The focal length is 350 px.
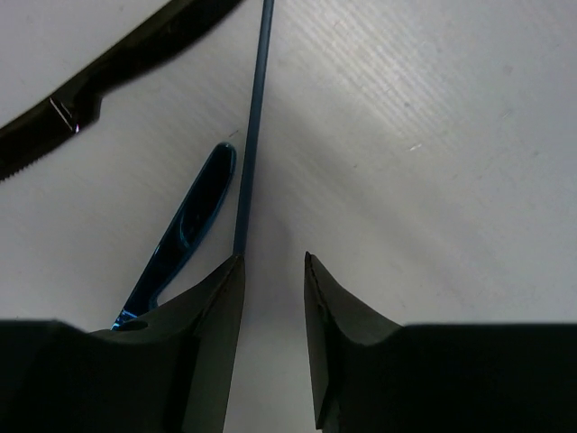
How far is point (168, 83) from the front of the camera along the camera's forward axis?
6.09 inches

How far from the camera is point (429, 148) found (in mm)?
161

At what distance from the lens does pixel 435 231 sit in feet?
0.574

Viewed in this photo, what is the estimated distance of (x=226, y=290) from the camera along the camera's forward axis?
10.6 cm

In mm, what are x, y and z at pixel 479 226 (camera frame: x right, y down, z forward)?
(94, 2, 173)

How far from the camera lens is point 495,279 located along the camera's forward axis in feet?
0.600

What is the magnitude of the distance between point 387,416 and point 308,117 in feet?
0.449

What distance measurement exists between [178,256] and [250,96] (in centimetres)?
8.7

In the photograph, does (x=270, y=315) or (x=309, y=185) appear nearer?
(x=309, y=185)

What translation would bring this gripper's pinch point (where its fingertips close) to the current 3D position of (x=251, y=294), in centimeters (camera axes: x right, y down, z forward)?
(-1.4, 2.2, 4.0)

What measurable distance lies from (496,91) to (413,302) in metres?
0.109

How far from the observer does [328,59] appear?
15.0cm

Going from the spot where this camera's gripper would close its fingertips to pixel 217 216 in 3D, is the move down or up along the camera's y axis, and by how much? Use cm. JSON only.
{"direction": "up", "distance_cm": 1.9}

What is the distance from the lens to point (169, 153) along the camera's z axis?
16.5 centimetres

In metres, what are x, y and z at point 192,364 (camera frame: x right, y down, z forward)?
(-0.019, 0.028, 0.070)

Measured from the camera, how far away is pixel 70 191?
0.173m

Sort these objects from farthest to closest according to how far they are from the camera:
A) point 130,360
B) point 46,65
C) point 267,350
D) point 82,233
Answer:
point 267,350 → point 82,233 → point 46,65 → point 130,360

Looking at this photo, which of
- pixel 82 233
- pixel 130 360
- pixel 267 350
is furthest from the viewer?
pixel 267 350

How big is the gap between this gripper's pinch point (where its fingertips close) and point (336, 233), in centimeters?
4.2

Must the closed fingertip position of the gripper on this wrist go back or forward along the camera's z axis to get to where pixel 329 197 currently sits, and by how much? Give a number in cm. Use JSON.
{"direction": "forward", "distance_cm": 2.1}

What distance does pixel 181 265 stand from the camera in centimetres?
18.4

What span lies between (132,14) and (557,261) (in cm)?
23.2

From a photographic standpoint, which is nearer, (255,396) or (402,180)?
(402,180)

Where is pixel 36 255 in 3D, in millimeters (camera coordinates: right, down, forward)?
(-134, 18, 185)

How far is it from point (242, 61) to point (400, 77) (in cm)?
6.8

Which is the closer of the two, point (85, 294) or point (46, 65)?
point (46, 65)

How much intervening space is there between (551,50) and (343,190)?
10.4 centimetres
